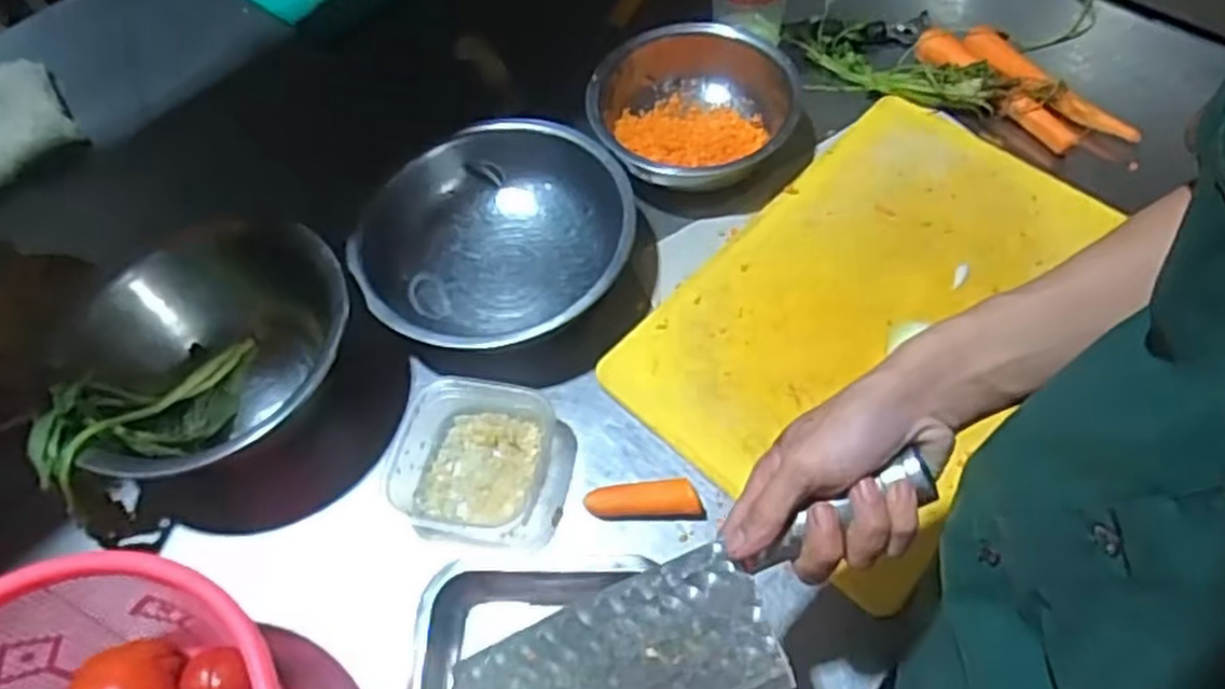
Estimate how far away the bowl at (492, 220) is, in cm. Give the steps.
Opposite edges: (348, 240), (636, 240)
Physical size ≈ 25.0 cm
Size in the image = 636 - 348 = 288 px
Focal length ≈ 810 px
Distance = focal length · physical size / size in the image = 810 · 25.0 / 288 = 70.3 cm
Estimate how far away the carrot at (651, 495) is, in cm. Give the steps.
Opposite edges: (583, 499), (700, 498)
Physical size ≈ 8.9 cm
Size in the image = √((700 - 583)² + (499 - 498)²) = 117 px
Distance = focal length · physical size / size in the image = 810 · 8.9 / 117 = 61.6 cm
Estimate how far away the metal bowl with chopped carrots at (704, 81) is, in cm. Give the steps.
Opposite edges: (585, 111), (803, 111)
Physical size ≈ 21.1 cm
Size in the image = 803 - 585 = 218 px
Distance = focal length · physical size / size in the image = 810 · 21.1 / 218 = 78.4 cm
